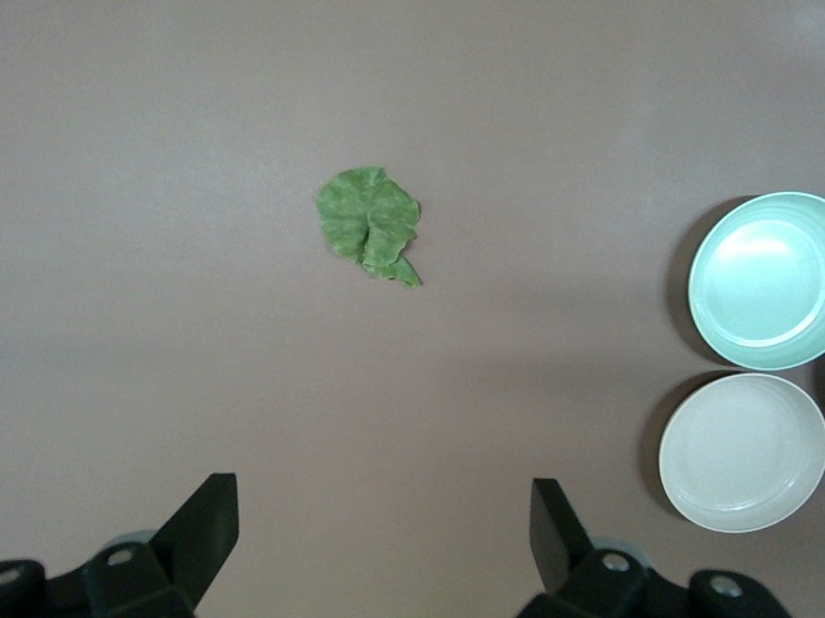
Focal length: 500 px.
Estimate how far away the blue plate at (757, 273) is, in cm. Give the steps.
Physical size ≈ 18.9 cm
Edge pixels: (756, 198), (756, 368)
Size in the image = 368 - 198 = 170 px
Distance from the camera = focal length · physical size / size in the image = 500 · 18.9 / 170 = 55.6 cm
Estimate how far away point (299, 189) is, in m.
0.553
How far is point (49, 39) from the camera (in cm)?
52.9
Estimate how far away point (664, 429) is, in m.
0.596
